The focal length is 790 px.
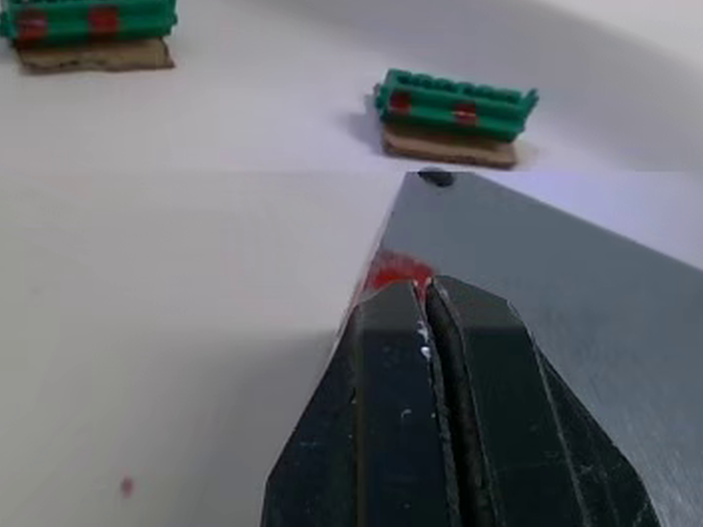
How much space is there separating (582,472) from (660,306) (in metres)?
0.081

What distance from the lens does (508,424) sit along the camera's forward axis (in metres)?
0.067

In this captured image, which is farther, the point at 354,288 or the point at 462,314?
the point at 354,288

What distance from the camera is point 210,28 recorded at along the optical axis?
8.85 inches

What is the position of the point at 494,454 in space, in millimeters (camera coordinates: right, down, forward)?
(12, 16, 64)

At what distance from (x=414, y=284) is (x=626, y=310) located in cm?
4.4

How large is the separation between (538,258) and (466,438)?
0.076 metres

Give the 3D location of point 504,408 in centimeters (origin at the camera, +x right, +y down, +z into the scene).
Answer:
(1.3, 1.3, 6.9)

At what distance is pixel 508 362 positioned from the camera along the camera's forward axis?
74 mm

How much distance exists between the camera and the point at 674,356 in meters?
0.131

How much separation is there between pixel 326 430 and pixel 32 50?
16.5 centimetres

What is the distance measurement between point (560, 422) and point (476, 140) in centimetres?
16.1

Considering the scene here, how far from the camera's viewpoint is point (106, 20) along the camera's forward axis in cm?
19.7

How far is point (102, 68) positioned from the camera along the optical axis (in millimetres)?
199

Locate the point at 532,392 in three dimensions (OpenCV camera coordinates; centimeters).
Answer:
(1.6, 1.2, 7.1)

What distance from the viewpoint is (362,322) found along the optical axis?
79 millimetres

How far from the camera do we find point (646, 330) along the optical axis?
13.3cm

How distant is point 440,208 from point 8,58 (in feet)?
0.398

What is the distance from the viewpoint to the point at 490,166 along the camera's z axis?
0.222 m
